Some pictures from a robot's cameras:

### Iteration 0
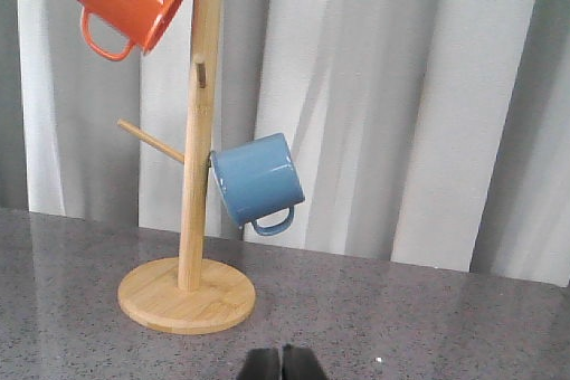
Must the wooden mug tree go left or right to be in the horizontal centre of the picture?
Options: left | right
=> right

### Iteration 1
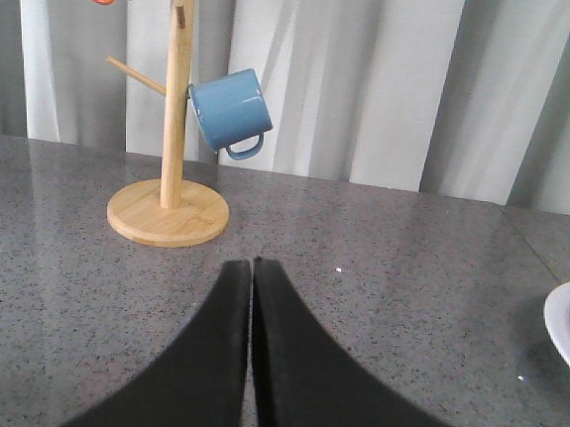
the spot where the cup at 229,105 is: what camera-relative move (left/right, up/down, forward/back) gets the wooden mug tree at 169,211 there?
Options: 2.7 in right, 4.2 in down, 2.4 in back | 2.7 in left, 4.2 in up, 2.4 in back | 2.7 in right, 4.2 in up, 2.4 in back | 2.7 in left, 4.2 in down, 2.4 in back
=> 2.7 in right, 4.2 in up, 2.4 in back
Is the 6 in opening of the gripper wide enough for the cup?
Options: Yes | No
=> Yes
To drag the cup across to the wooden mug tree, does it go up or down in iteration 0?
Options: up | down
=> down
